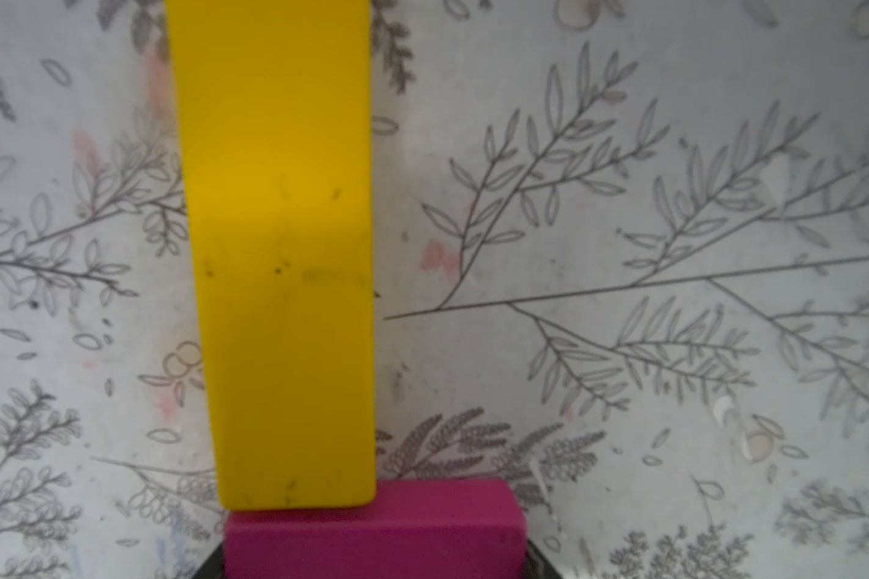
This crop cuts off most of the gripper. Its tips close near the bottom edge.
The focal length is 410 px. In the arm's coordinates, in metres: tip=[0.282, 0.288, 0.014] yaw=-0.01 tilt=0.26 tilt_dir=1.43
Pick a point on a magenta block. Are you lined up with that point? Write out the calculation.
Magenta block: at (403, 569)
Going straight down, the gripper lands at: (378, 560)
Offset right in the image: about 0.005 m
Offset up in the image: about 0.008 m, after correcting for the viewing angle (in raw pixels, the point is below the landing spot)
Image right, in the arm's axes = (cos(yaw), sin(yaw)) = (cos(-0.01), sin(-0.01)) = (1.000, -0.010)
Image up, in the arm's axes = (-sin(yaw), cos(yaw)) = (0.010, 1.000)
Move = offset right * image right + offset up * image up = 0.005 * (1.000, -0.010) + 0.008 * (0.010, 1.000) = (0.005, 0.008) m
New position = tip + move = (0.282, 0.288) + (0.005, 0.008) = (0.287, 0.296) m
Distance to move = sqrt(0.005^2 + 0.008^2) = 0.009 m
Lined up (within 0.02 m)? 0.009 < 0.02, so yes
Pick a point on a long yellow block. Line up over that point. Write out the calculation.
Long yellow block: at (269, 24)
Going straight down, the gripper lands at: (378, 560)
Offset right in the image: about -0.016 m
Offset up in the image: about 0.097 m
Image right, in the arm's axes = (cos(yaw), sin(yaw)) = (cos(-0.01), sin(-0.01)) = (1.000, -0.010)
Image up, in the arm's axes = (-sin(yaw), cos(yaw)) = (0.010, 1.000)
Move = offset right * image right + offset up * image up = -0.016 * (1.000, -0.010) + 0.097 * (0.010, 1.000) = (-0.015, 0.097) m
New position = tip + move = (0.282, 0.288) + (-0.015, 0.097) = (0.267, 0.385) m
Distance to move = sqrt((-0.015)^2 + 0.097^2) = 0.098 m
Lined up before the move (within 0.02 m)? 0.098 >= 0.02, so no
